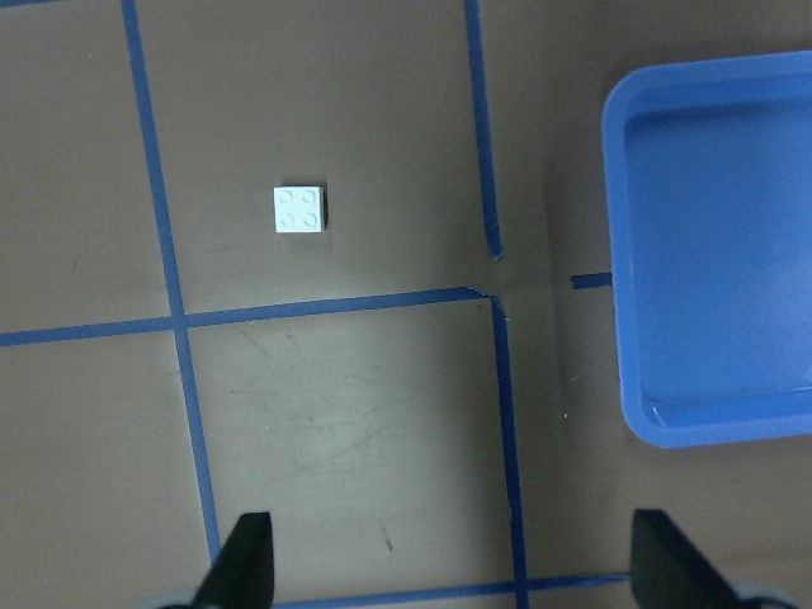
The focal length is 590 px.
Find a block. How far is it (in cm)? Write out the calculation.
Position in the image: (301, 209)
Opposite edges: (274, 209), (326, 209)
Size in pixels = 326 - 274 = 52 px
Actual size ≈ 4.1 cm
Depth = focal length × actual size / size in pixels = 590 × 4.1 / 52 = 46.5 cm
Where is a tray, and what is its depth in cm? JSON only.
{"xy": [711, 242], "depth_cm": 45.6}
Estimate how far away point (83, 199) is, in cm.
47.2
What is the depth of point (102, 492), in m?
0.506
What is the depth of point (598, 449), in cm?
48.5
